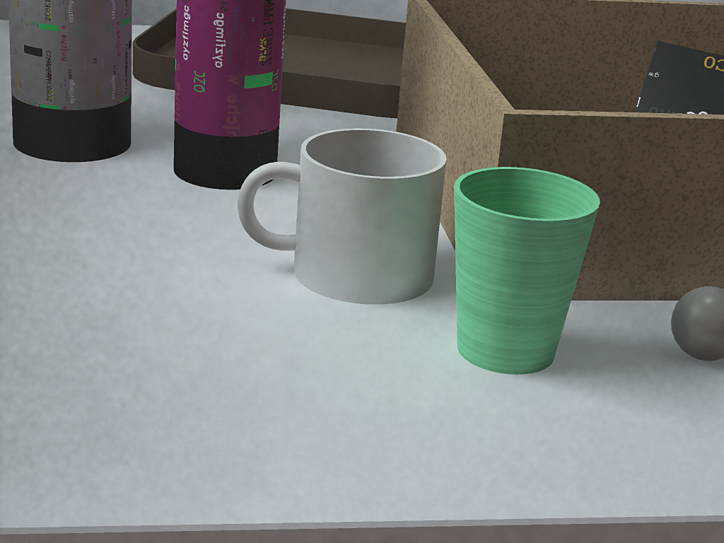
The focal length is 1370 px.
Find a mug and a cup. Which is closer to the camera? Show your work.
Mug: pixel (358, 214), depth ≈ 80.3 cm
Cup: pixel (517, 264), depth ≈ 72.3 cm
Comparison: 72.3 < 80.3
Closer to the camera: cup
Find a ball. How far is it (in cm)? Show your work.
Location: (700, 323)
Endpoints: (697, 288), (697, 358)
Apparent size = 358 − 288 = 70 px
Actual size ≈ 4.0 cm
Distance = focal length × actual size ÷ apparent size = 1370 × 4.0 ÷ 70 = 78.3 cm
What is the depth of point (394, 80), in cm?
124.7
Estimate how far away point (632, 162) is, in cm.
82.0
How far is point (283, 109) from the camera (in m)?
1.16
